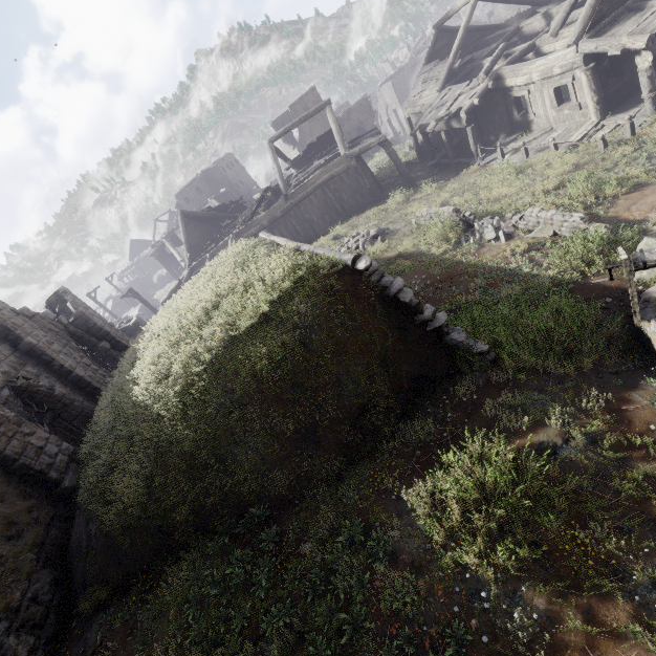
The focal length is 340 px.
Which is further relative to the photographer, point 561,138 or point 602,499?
point 561,138

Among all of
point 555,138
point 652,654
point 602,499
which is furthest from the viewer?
point 555,138

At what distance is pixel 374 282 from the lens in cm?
592

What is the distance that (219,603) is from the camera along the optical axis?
182 inches

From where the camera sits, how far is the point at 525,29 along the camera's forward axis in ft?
68.6

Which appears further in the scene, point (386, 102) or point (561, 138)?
point (386, 102)

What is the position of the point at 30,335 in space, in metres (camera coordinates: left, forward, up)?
(9.55, 10.78, -0.25)

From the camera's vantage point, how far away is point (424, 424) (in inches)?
223

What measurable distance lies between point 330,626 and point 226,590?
63.5 inches

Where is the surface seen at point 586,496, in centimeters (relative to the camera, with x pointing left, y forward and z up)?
(-311, 405, -203)

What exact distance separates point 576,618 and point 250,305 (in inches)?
227

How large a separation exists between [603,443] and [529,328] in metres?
2.36

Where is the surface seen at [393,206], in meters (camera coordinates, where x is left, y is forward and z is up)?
(-3.78, 19.32, 6.98)

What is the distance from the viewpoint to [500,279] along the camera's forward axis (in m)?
8.66

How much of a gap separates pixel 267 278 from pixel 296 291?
2.94 feet

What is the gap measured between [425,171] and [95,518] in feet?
83.5

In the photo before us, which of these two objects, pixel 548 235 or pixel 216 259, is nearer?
pixel 548 235

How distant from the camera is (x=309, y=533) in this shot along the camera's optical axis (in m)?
5.09

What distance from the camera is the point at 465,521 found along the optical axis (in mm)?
4356

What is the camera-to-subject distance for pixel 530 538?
155 inches

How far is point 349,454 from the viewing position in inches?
227

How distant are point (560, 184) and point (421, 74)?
59.8 feet

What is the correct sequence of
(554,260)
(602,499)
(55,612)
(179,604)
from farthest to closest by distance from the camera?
(554,260) → (55,612) → (179,604) → (602,499)
